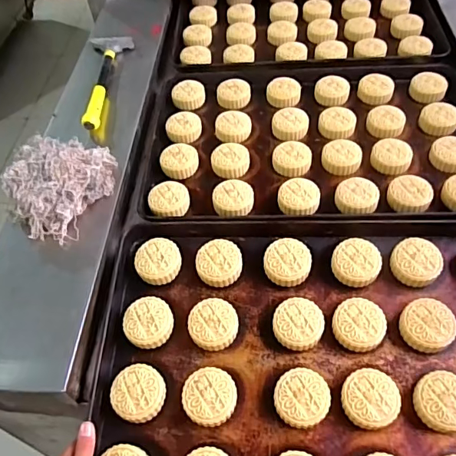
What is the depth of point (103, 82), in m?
0.919
